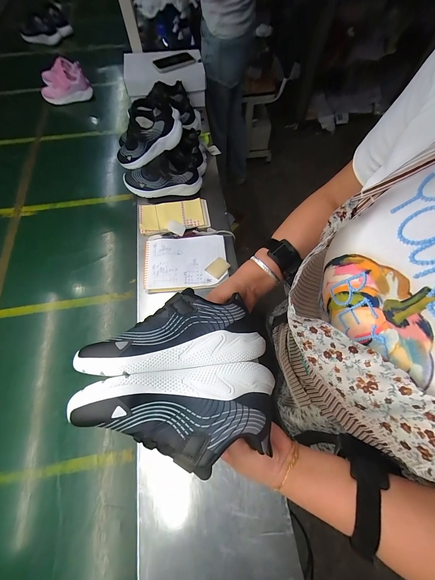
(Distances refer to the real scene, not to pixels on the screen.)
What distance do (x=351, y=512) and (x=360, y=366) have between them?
18.0 centimetres

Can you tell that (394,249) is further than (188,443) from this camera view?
No

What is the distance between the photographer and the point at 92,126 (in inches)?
39.31

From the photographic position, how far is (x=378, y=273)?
192mm

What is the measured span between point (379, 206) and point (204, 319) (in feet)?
0.671

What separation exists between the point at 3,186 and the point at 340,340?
1.304 meters

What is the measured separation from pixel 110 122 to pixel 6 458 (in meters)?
1.125

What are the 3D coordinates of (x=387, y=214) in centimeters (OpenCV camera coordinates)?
(13.8, -6.1, 19.5)

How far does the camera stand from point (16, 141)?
84.5cm

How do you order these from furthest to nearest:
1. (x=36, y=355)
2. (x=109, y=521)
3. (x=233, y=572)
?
(x=36, y=355)
(x=109, y=521)
(x=233, y=572)

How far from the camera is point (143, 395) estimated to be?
0.253 meters

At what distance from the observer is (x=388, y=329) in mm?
182

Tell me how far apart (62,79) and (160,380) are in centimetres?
122.3

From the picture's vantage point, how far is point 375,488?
25.2 cm

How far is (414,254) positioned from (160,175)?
0.642 m

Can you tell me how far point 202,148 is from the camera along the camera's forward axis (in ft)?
2.573

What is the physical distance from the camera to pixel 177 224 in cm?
67.8

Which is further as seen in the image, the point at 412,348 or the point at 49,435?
the point at 49,435

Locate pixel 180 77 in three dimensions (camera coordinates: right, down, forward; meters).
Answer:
(-0.125, -0.727, 0.817)

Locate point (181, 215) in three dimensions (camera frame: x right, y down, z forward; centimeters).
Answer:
(-10.8, -22.6, 72.2)

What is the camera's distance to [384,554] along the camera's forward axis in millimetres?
228

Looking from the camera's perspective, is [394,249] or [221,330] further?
[221,330]

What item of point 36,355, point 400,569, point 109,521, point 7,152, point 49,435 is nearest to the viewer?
point 400,569
